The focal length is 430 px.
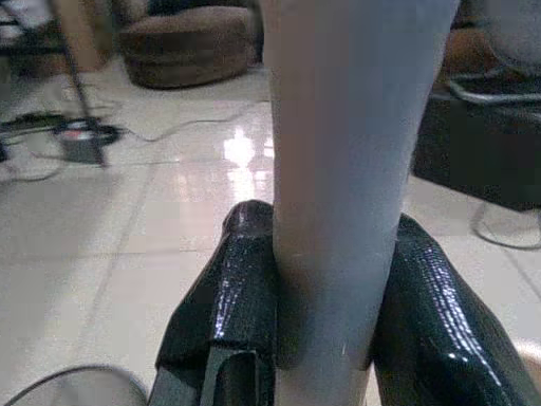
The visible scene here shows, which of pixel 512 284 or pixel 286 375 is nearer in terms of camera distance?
pixel 286 375

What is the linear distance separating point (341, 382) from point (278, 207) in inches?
1.51

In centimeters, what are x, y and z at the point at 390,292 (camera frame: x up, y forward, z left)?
(-1.4, 7.0, -1.9)

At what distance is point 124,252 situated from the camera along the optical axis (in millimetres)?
1143

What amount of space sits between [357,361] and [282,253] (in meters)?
0.028

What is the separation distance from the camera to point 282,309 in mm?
72

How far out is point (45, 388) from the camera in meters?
0.591

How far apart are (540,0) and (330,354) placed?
1.222 m

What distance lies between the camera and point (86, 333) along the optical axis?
950 mm

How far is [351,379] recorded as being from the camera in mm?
82

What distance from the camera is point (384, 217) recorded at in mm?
62

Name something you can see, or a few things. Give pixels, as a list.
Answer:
- white broom handle (350,142)

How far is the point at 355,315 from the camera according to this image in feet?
0.232

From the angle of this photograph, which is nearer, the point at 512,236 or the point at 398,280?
the point at 398,280

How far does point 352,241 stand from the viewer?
2.45 inches

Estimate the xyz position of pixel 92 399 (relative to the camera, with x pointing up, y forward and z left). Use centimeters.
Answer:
(-28.1, 63.3, 25.5)

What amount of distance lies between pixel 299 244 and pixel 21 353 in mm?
1051
